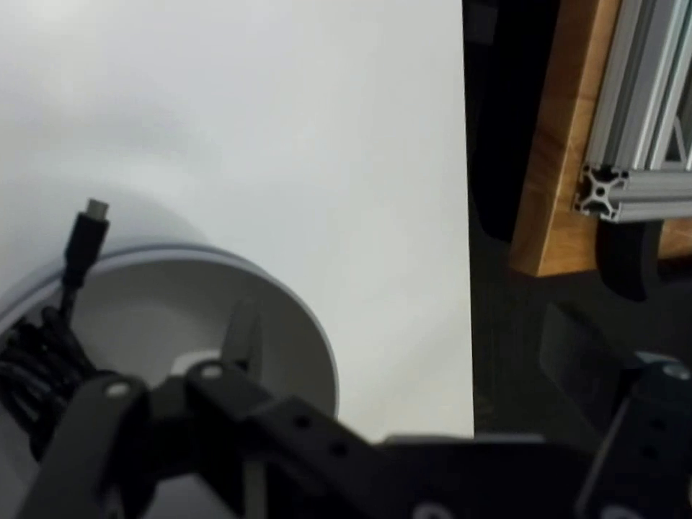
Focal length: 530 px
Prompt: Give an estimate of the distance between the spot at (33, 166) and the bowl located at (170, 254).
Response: 9.1 centimeters

